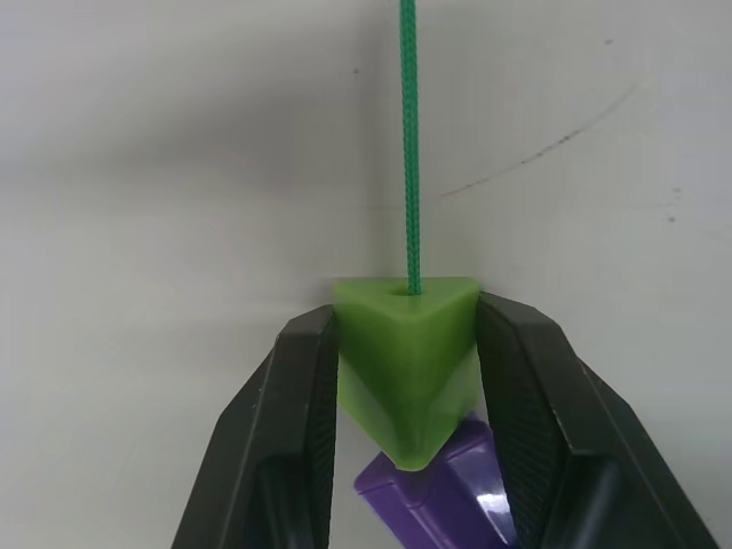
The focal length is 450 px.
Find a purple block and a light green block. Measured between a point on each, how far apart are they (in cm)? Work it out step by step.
Purple block: pixel (448, 506), depth ≈ 9.8 cm
Light green block: pixel (410, 368), depth ≈ 8.3 cm
Difference across the image ≈ 3.5 cm
Depth difference = 9.8 - 8.3 = 1.5 cm
Distance = sqrt(difference across the image^2 + depth difference^2) = sqrt(3.5^2 + 1.5^2) = 3.8 cm
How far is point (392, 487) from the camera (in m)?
0.104
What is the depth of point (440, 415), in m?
0.091
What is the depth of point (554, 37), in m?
0.084
